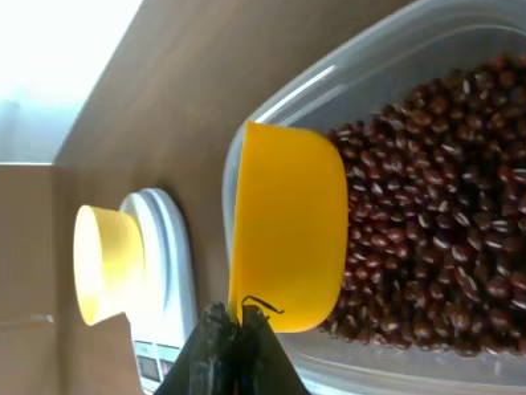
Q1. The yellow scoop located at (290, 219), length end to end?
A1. Measured end to end, the yellow scoop located at (290, 219) is approximately 5.7 cm.

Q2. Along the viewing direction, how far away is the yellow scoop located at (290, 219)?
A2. The picture puts the yellow scoop located at (290, 219) at a depth of 11.0 cm.

